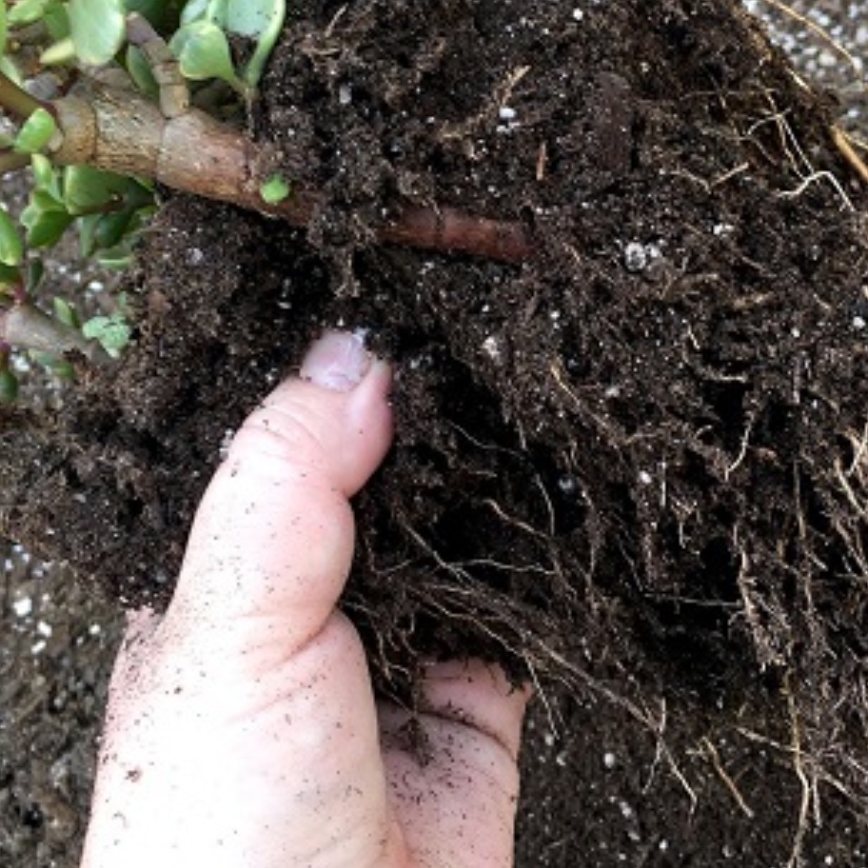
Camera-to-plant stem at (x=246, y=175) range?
Around 11.9 inches.
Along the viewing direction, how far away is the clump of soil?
Around 12.1 inches.
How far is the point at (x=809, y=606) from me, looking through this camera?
It's 12.3 inches away.
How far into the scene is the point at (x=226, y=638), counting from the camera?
The point at (x=226, y=638) sits about 11.8 inches away.
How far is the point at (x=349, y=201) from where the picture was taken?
Roughly 11.9 inches.
